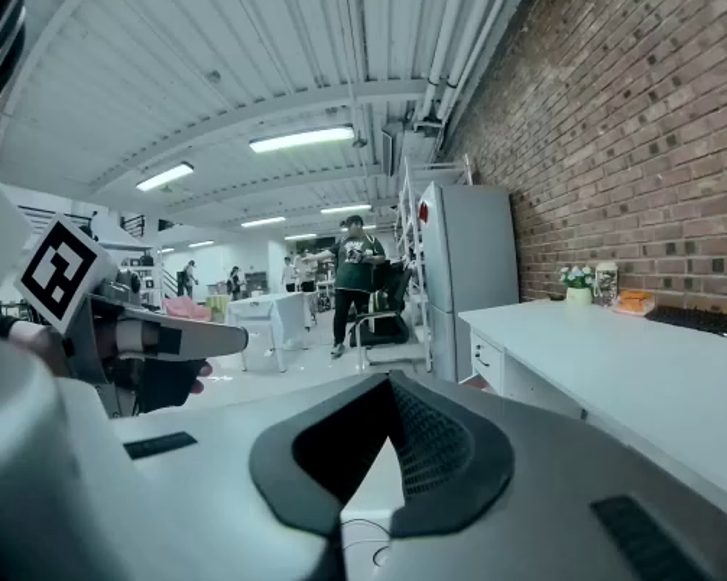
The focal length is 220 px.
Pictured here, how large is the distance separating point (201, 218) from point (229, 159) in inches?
86.49

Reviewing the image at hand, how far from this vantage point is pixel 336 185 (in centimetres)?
388.2

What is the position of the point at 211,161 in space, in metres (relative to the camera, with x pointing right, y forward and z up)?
(-2.429, 2.725, 1.921)

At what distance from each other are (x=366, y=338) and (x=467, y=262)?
0.988 meters

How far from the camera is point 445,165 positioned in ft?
5.627

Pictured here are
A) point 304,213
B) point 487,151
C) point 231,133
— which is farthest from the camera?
point 304,213

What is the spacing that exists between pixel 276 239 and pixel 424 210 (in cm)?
356.9

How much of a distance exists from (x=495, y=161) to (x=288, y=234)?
3.827 metres

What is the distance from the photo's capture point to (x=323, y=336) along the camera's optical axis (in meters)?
3.466

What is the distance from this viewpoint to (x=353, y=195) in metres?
4.157

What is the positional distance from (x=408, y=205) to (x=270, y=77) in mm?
2137

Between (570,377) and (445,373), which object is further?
(445,373)

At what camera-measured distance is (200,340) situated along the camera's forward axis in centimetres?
14.0

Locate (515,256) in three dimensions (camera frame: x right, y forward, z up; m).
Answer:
(0.992, 1.214, 0.205)

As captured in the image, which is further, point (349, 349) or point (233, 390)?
point (349, 349)

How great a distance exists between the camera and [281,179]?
3.677 meters

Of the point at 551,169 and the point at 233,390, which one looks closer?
the point at 551,169

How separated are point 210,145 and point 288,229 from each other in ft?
6.922

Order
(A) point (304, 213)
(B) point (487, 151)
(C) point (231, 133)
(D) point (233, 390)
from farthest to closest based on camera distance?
(A) point (304, 213) > (C) point (231, 133) > (D) point (233, 390) > (B) point (487, 151)

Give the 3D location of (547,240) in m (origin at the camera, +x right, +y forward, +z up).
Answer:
(1.036, 0.961, 0.261)

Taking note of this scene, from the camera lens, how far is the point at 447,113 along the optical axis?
1.616 meters

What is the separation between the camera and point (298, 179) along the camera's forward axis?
3.653 m

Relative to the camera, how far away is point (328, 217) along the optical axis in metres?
4.076
